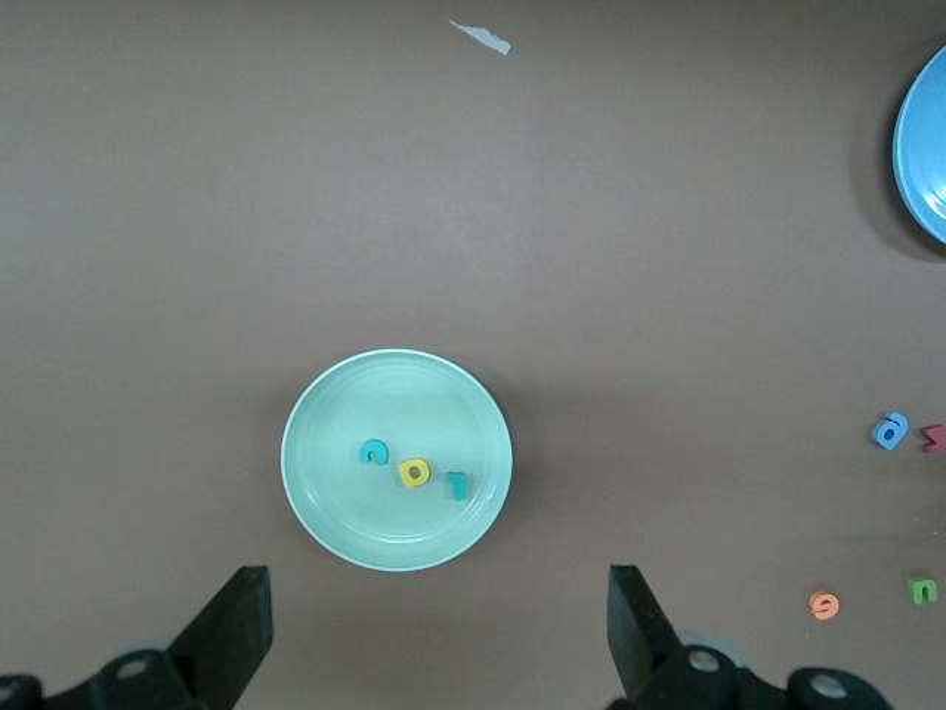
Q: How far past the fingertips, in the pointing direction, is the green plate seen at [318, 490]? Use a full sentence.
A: Along the tool axis, the green plate seen at [318, 490] sits beyond the tool tip by 13.3 in.
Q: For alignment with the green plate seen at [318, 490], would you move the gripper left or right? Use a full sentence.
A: Aligning the TCP with the green plate seen at [318, 490] requires a shift to the left.
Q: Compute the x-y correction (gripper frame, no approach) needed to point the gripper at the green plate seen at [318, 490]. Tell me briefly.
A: Shift 5.2 in to the left and 3.2 in down.
